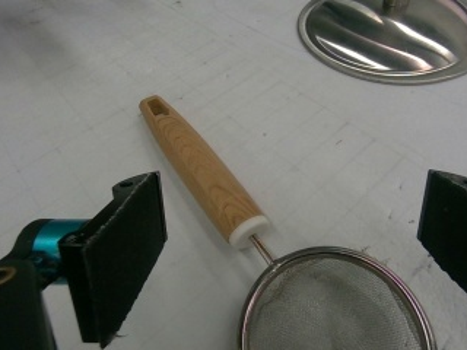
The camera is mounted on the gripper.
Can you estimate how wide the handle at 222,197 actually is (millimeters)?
21 mm
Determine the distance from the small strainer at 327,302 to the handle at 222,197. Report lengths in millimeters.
64 mm
